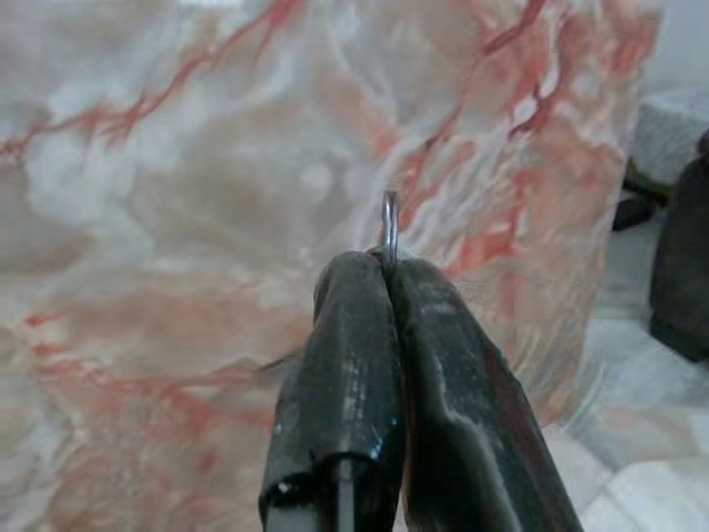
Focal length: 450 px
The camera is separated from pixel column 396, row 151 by 35.2cm.
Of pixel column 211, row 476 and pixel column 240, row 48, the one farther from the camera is pixel column 211, row 476.
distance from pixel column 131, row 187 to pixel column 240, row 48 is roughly 11.0cm
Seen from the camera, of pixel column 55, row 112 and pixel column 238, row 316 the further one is pixel column 238, row 316.
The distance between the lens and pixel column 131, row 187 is 27.4cm.
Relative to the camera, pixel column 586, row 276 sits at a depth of 57.3cm.
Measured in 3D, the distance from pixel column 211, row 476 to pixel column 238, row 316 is 17.4cm.
